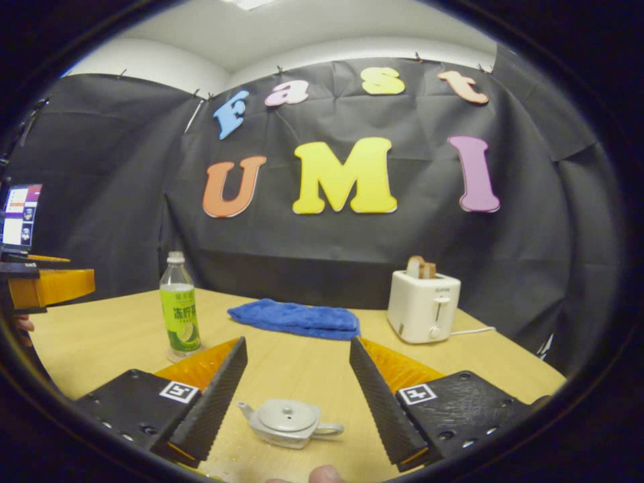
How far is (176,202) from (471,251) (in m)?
1.254

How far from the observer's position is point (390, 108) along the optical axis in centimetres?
67.7

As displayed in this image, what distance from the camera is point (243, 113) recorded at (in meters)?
0.878

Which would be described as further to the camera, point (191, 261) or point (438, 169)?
point (191, 261)

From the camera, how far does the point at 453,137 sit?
1.834 ft

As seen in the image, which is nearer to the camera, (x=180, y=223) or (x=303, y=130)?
(x=303, y=130)

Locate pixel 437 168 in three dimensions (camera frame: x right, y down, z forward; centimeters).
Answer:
(39.2, -27.8, 60.2)

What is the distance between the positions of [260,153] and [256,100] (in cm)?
43.6

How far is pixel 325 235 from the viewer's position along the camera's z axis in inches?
27.90

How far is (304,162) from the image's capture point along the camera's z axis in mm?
756

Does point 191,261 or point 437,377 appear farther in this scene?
point 191,261

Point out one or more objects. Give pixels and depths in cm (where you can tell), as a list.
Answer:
- pale wooden table (300, 362): 33.7 cm
- small grey metal teapot (288, 424)

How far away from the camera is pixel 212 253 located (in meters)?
0.805

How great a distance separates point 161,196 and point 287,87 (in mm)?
926

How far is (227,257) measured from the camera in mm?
785

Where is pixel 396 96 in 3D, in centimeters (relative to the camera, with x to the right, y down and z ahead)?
(33.4, -69.7, 66.9)

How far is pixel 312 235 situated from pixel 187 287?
1.559 feet

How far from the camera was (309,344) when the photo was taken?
420mm
